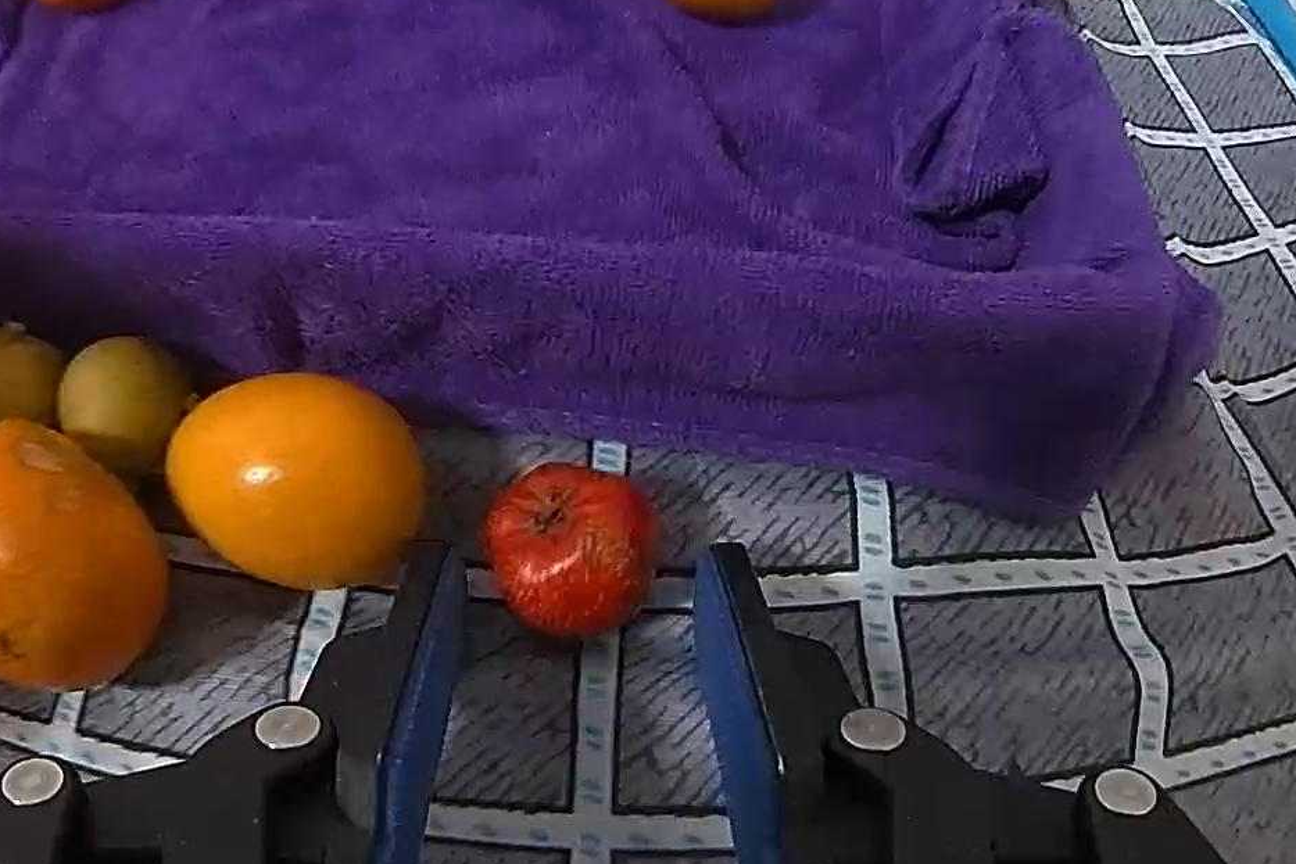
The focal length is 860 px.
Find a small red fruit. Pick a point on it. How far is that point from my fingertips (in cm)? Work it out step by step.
Where the fingertips would meet: pixel (587, 586), depth ≈ 12.9 cm
Small red fruit: pixel (570, 544), depth ≈ 11.1 cm
Ahead = object depth - fingertip depth = 11.1 - 12.9 = -1.8 cm
Right of the fingertips ≈ -0.2 cm
Down from the fingertips ≈ -1.1 cm
Straight-line distance = sqrt(ahead^2 + right^2 + down^2) = sqrt((-1.8)^2 + (-0.2)^2 + (-1.1)^2) = 2.1 cm
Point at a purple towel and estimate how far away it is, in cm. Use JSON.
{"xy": [482, 182], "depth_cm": 16.8}
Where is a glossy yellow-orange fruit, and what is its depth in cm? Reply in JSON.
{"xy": [297, 479], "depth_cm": 10.9}
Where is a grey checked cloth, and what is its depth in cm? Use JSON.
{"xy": [1188, 655], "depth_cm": 10.5}
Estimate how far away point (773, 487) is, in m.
0.131
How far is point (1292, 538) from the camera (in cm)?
11.3
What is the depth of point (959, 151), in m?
0.146
